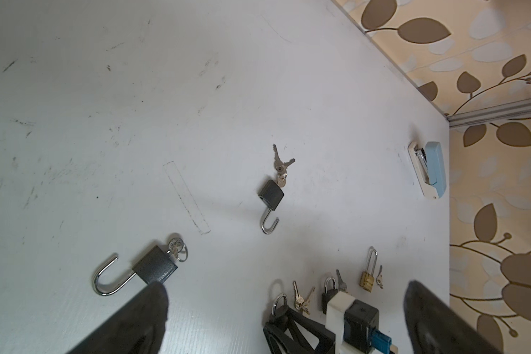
If my eyes are on the small dark padlock near [272, 194] and I'm where the camera is, should I glance right or left to spot the brass padlock near [367, 280]?
A: left
B: right
Answer:
B
Suppose the image is mirrored across its vertical midline. Is the brass padlock near [367, 280] then left or right of centre?
A: left
B: right
Answer:
A
